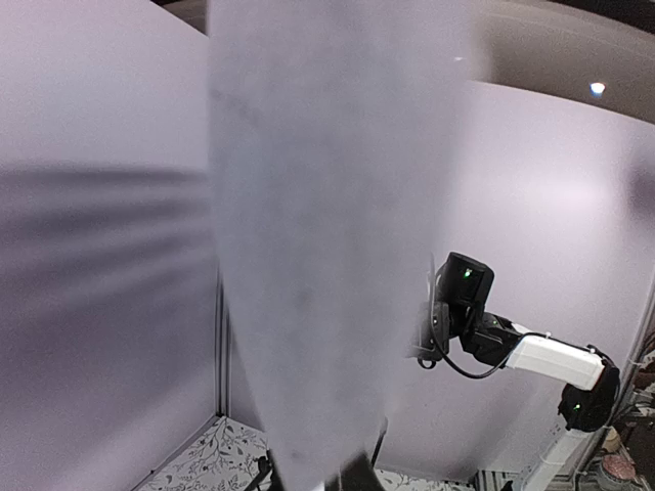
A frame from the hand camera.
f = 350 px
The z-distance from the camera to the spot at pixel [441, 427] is 28.9 inches.
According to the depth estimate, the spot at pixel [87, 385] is 17.9 inches from the camera.
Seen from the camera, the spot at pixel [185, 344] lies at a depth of 28.8 inches.
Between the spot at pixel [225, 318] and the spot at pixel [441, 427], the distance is 23.9 inches.
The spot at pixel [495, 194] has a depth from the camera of 25.7 inches.
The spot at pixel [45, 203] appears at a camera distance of 14.3 inches.
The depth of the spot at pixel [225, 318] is 33.7 inches.
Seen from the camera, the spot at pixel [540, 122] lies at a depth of 23.9 inches.
